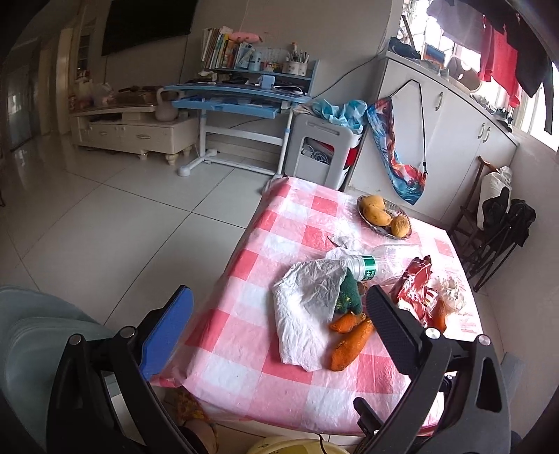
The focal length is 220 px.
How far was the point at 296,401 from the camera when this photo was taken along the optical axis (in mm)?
170

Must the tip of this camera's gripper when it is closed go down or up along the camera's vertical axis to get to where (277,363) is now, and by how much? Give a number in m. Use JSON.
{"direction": "down", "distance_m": 0.116}

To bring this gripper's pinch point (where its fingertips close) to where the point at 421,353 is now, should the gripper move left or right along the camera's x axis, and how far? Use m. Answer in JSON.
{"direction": "right", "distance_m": 0.054}

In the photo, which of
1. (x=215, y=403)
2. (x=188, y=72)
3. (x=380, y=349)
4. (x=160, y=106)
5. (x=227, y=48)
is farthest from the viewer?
(x=188, y=72)

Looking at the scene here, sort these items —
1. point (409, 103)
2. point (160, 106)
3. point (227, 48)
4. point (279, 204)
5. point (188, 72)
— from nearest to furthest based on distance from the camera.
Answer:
point (279, 204), point (409, 103), point (227, 48), point (160, 106), point (188, 72)

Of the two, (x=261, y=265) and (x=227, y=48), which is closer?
(x=261, y=265)

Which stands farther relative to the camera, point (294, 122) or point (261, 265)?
point (294, 122)

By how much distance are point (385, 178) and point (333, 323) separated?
1.209 m

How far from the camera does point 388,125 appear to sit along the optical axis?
982mm

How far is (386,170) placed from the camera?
3.698ft

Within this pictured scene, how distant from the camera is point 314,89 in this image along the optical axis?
118.7 centimetres

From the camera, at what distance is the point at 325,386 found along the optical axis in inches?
7.36

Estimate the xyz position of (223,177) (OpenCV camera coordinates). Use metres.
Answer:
(-0.351, -0.314, 1.323)

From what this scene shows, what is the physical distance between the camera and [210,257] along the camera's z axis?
2.754 feet

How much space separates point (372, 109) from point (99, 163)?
2.007 m

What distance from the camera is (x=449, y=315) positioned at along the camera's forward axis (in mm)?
277

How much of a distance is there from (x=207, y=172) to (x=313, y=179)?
0.691 m

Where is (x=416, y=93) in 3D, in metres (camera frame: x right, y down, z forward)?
(0.772, -0.743, 0.843)

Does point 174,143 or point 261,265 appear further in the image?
point 174,143

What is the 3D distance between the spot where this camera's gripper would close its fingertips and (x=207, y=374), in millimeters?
146

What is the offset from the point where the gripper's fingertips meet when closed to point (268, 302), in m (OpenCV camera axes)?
(-0.012, 0.063, 0.133)

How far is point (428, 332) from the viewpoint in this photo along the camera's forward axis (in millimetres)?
62

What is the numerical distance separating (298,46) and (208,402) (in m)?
1.596

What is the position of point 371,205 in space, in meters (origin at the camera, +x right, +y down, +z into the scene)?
(0.204, -0.045, 0.435)

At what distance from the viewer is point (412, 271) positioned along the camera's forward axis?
0.263m

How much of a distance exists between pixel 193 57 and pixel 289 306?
5.749 ft

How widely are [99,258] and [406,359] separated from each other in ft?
3.394
